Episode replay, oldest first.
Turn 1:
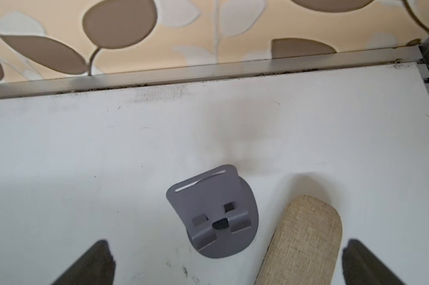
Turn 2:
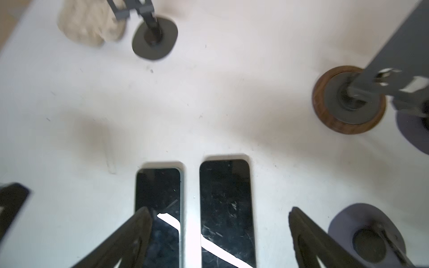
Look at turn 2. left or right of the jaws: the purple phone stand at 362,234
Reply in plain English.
The purple phone stand at 362,234 lies to the gripper's right.
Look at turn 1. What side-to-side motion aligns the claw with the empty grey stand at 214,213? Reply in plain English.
Taken left-right from the claw, the empty grey stand at 214,213 is located 1.0 cm left.
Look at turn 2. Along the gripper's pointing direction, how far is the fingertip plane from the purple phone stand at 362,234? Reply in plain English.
Ignoring sideways offset, the purple phone stand at 362,234 is ahead of the fingertips along the approach axis by 5.1 cm.
